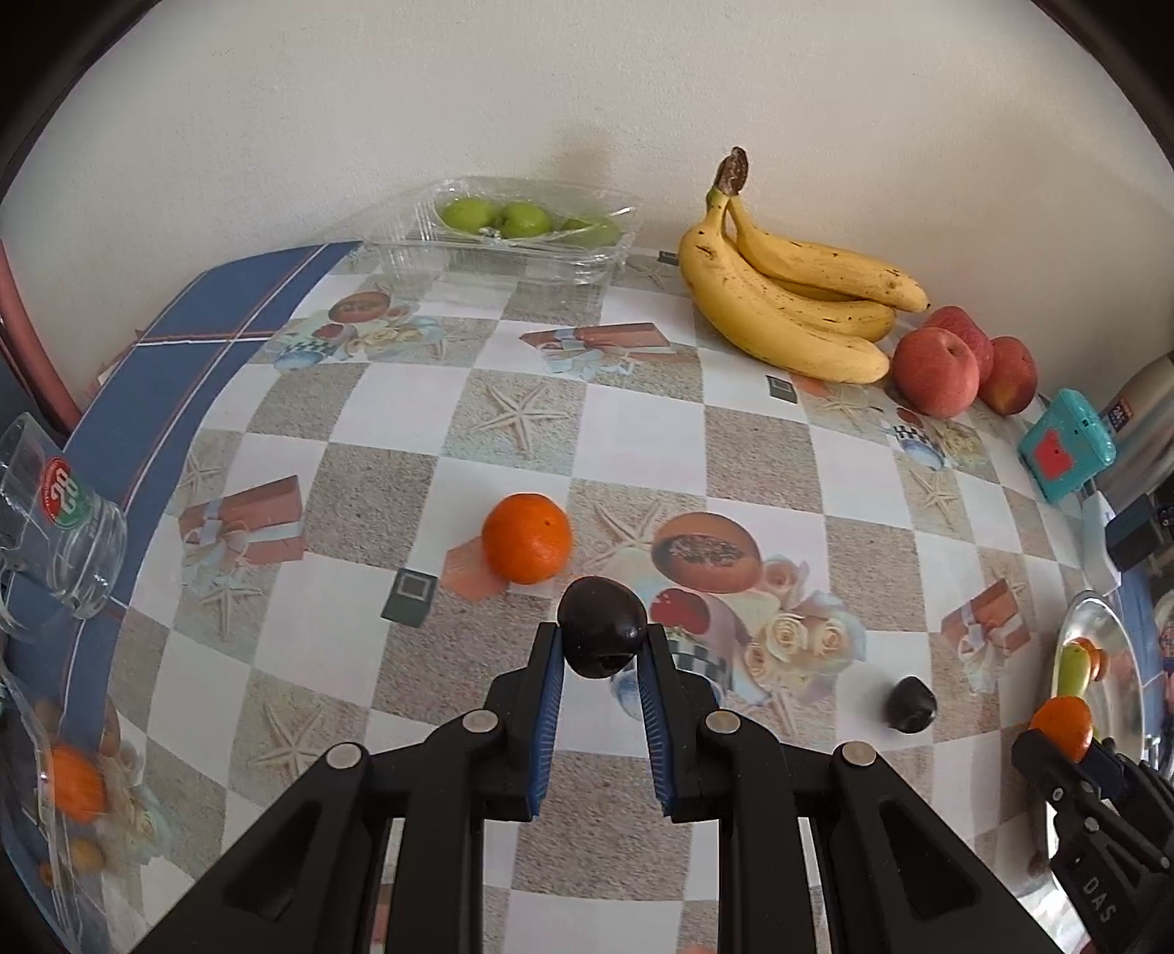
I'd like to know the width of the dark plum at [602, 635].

Roughly 2.2 centimetres.

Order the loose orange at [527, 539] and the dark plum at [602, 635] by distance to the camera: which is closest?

The closer one is the dark plum.

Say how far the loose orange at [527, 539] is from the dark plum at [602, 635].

7.2 centimetres

